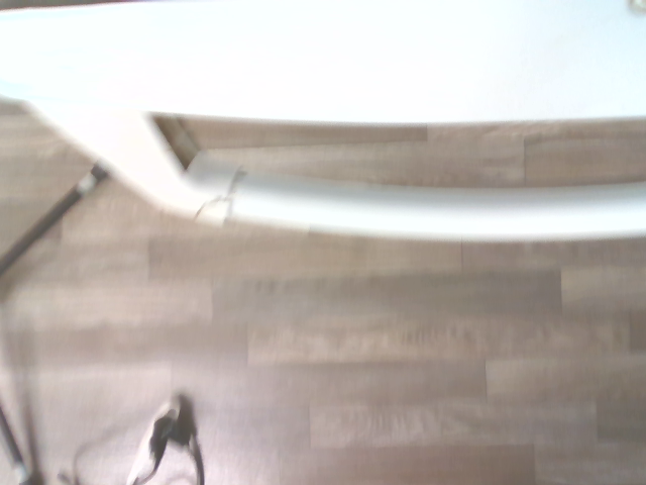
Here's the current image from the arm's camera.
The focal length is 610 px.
> Where along the depth axis is the point at (411, 268), counting from the camera?
910 mm.
> Find the depth of the point at (1, 140).
962 mm.
> What depth would a depth sensor at the camera report for the point at (234, 277)?
926 mm.
> How far is the point at (458, 445) from where the picture was taken?
911 mm.
> distance camera the point at (116, 305)
935 mm.
> Give the depth of the point at (373, 317) relative to the camera.
914 mm.
> Tell me the distance from the viewpoint to the point at (584, 434).
902 mm.
